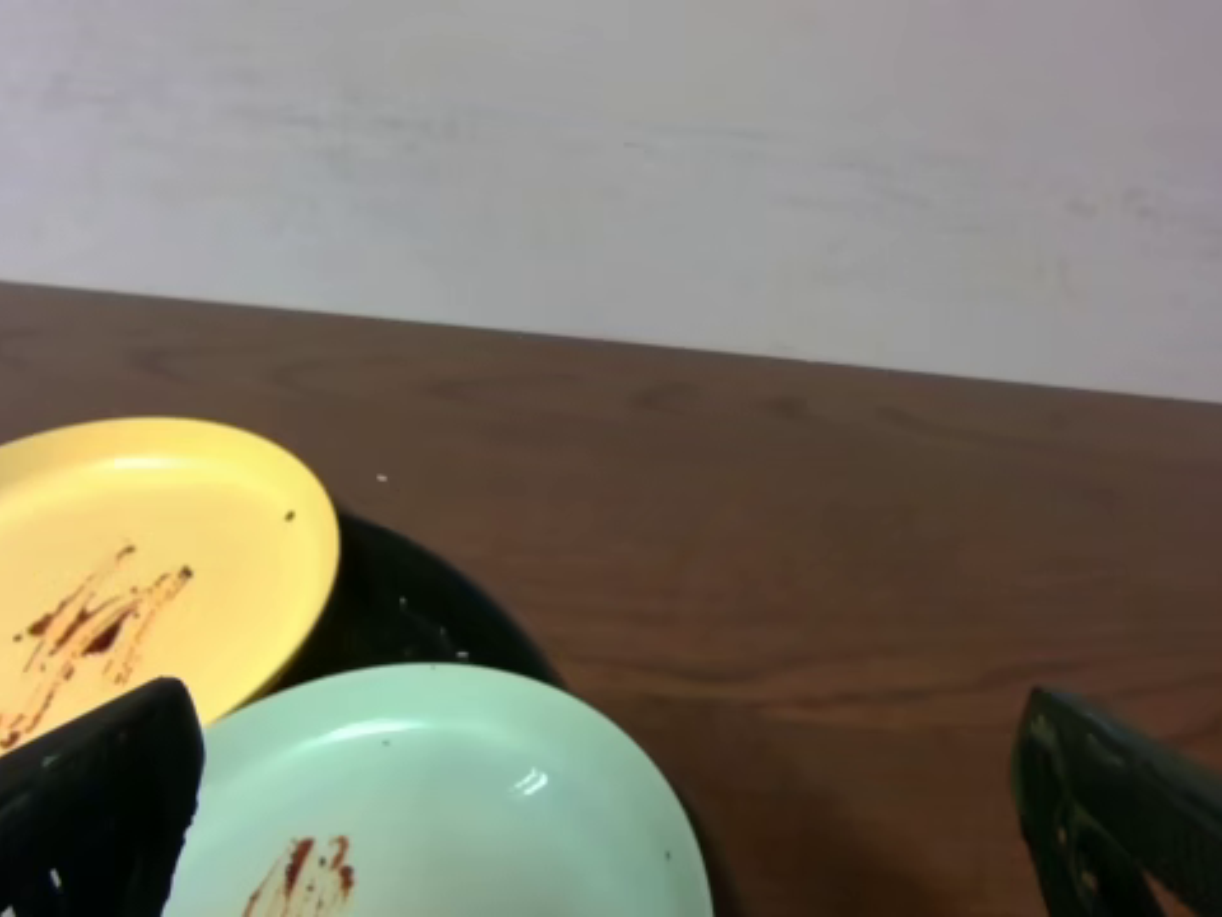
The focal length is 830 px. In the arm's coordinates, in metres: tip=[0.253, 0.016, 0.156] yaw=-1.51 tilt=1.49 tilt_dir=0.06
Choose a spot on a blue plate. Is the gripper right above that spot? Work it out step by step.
Blue plate: pixel (451, 790)
Spot straight below the gripper: below the image
Offset right in the image ≈ -0.040 m
Offset up in the image ≈ 0.109 m
Image right, in the arm's axes = (cos(yaw), sin(yaw)) = (cos(-1.51), sin(-1.51)) = (0.061, -0.998)
Image up, in the arm's axes = (-sin(yaw), cos(yaw)) = (0.998, 0.061)
Move = offset right × image right + offset up × image up = -0.040 × (0.061, -0.998) + 0.109 × (0.998, 0.061) = (0.106, 0.047) m
Goal = tip + move = (0.253, 0.016) + (0.106, 0.047) = (0.359, 0.063) m
Distance to move = √(0.106² + 0.047²) = 0.116 m
Lined up (within 0.02 m)? 0.116 ≥ 0.02, so no
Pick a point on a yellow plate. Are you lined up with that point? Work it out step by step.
Yellow plate: pixel (44, 599)
Spot straight below the gripper: below the image
Offset right in the image ≈ -0.208 m
Offset up in the image ≈ 0.180 m
Image right, in the arm's axes = (cos(yaw), sin(yaw)) = (cos(-1.51), sin(-1.51)) = (0.061, -0.998)
Image up, in the arm's axes = (-sin(yaw), cos(yaw)) = (0.998, 0.061)
Move = offset right × image right + offset up × image up = -0.208 × (0.061, -0.998) + 0.180 × (0.998, 0.061) = (0.167, 0.219) m
Goal = tip + move = (0.253, 0.016) + (0.167, 0.219) = (0.420, 0.235) m
Distance to move = √(0.167² + 0.219²) = 0.275 m
Lined up (within 0.02 m)? 0.275 ≥ 0.02, so no
